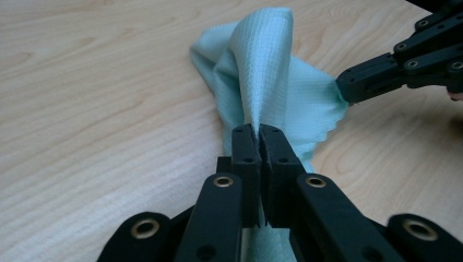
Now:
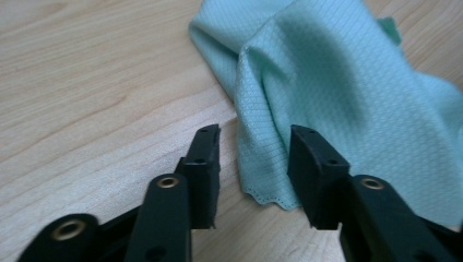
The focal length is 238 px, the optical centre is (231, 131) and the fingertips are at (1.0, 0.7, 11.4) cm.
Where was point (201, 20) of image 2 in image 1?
[199, 45]
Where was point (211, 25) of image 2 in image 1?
[205, 49]
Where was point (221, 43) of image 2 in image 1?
[212, 61]
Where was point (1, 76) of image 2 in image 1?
[52, 89]
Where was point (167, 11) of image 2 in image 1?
[172, 41]
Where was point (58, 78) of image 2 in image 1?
[93, 89]
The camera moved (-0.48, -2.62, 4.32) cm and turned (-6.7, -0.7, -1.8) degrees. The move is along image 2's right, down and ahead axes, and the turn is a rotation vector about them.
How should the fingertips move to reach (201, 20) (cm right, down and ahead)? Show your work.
Match in image 1: (199, 45)
Lens distortion: small
Without the rotation = (199, 45) rotated by (6.7, 0.7, 1.8) degrees = (204, 11)
Shift in y = 11 - 20 = -9 px, too small to triangulate
Depth ≈ 15.6 cm
Right of the camera = (x - centre x) × depth / focal length = (201 - 231) × 15.6 / 238 = -2.0 cm
Down from the camera = (y - centre y) × depth / focal length = (20 - 131) × 15.6 / 238 = -7.3 cm
From the fingertips = (right, down, depth) - fingertips = (-2.0, -7.3, 15.6) - (1.0, 0.7, 11.4) = (-3.0, -8.0, 4.2) cm
Between the fingers? no
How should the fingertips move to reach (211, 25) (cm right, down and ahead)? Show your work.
Match in image 1: (205, 49)
Lens distortion: small
Without the rotation = (205, 49) rotated by (6.7, 0.7, 1.8) degrees = (210, 16)
Shift in y = 16 - 25 = -9 px, too small to triangulate
Depth ≈ 14.9 cm
Right of the camera = (x - centre x) × depth / focal length = (211 - 231) × 14.9 / 238 = -1.3 cm
Down from the camera = (y - centre y) × depth / focal length = (25 - 131) × 14.9 / 238 = -6.6 cm
From the fingertips = (right, down, depth) - fingertips = (-1.3, -6.6, 14.9) - (1.0, 0.7, 11.4) = (-2.3, -7.3, 3.5) cm
Between the fingers? no
